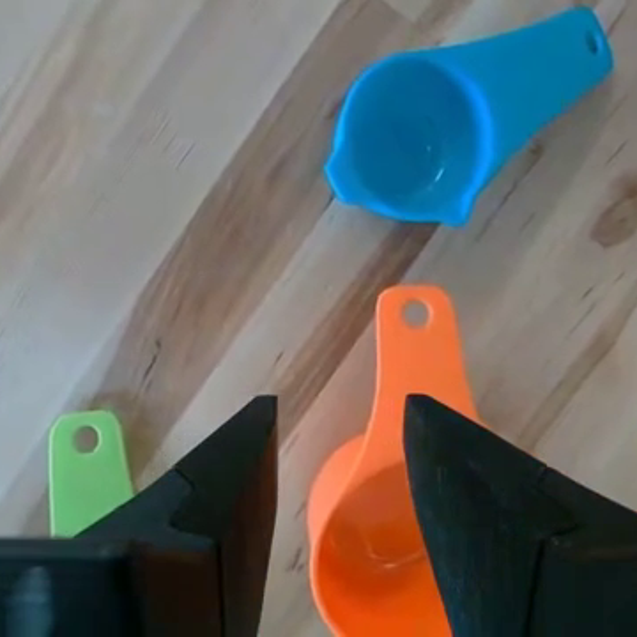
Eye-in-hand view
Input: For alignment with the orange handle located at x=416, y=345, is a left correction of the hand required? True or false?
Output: false
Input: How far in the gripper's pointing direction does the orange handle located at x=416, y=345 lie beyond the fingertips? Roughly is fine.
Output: 10 centimetres
